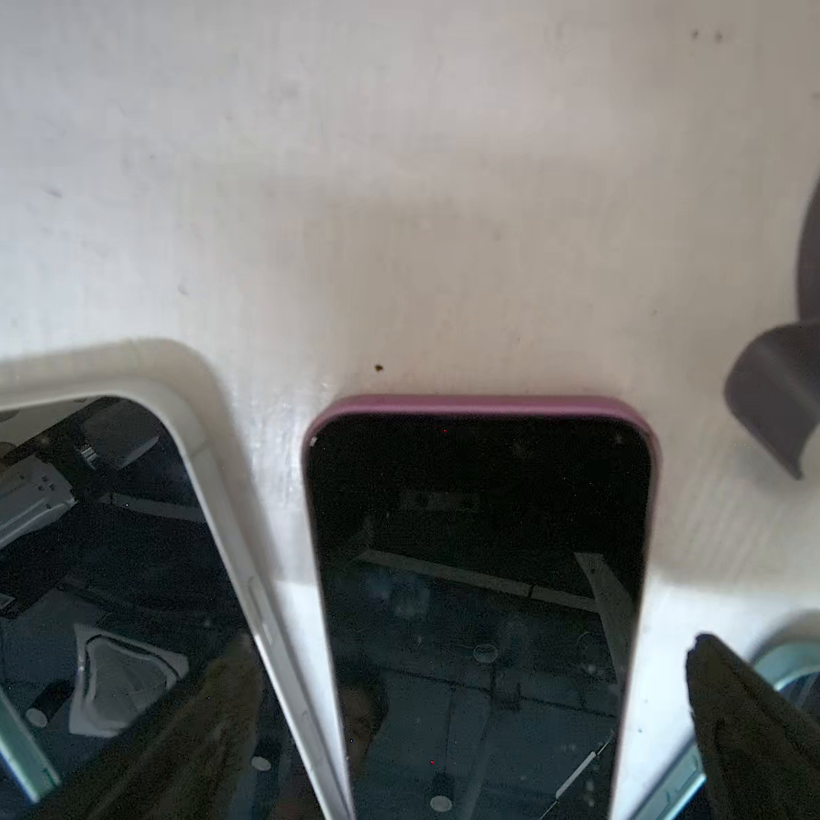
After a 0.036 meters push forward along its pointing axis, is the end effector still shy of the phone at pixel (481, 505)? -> No.
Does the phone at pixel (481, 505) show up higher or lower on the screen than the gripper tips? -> Higher.
